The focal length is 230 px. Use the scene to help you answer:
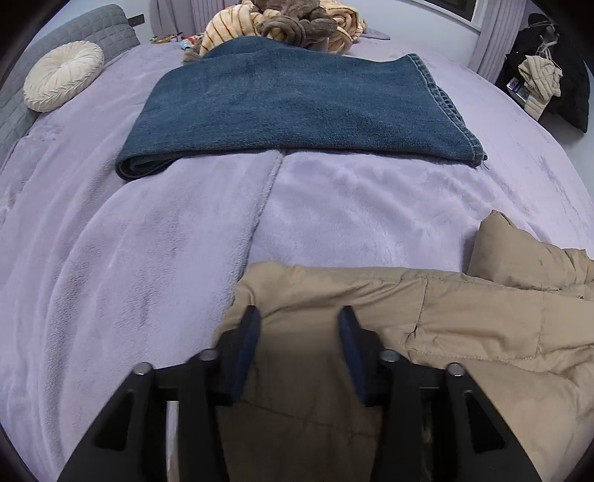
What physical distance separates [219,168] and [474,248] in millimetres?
214

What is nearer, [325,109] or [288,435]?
[288,435]

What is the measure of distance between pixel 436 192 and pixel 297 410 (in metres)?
0.201

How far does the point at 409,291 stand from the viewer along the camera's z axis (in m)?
0.106

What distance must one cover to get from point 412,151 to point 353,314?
18.7 cm

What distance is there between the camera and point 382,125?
19.1 centimetres

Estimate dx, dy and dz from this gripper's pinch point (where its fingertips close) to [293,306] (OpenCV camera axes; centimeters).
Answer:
(-0.2, -1.0, -2.7)

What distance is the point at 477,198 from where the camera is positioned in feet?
0.576

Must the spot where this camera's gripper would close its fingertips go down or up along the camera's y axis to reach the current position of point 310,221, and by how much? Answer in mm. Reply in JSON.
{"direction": "up", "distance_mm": 56}

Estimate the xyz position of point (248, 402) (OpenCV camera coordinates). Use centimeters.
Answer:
(-2.3, 6.9, 8.8)

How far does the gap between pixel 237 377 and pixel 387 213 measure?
15.0 cm

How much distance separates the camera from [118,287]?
0.405 ft

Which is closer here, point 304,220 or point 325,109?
point 304,220

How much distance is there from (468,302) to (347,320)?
0.226 ft

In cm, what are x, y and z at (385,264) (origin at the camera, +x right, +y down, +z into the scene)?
(5.8, 0.8, 14.6)

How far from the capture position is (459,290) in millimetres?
100

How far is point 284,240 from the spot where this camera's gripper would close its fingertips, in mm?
49

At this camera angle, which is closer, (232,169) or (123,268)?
(123,268)

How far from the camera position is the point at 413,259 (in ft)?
0.484

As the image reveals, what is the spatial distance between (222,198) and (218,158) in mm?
47

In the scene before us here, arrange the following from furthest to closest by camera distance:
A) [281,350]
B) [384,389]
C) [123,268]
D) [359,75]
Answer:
[359,75] > [123,268] > [281,350] > [384,389]

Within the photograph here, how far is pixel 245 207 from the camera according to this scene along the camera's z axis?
0.159m

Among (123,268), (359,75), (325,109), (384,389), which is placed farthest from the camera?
(359,75)

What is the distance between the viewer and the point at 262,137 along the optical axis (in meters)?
0.183

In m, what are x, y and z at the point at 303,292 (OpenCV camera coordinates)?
(0.002, 0.018, 0.105)

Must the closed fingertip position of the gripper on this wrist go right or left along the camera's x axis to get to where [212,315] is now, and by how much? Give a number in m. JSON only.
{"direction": "left", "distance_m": 0.052}

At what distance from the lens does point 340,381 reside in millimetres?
91
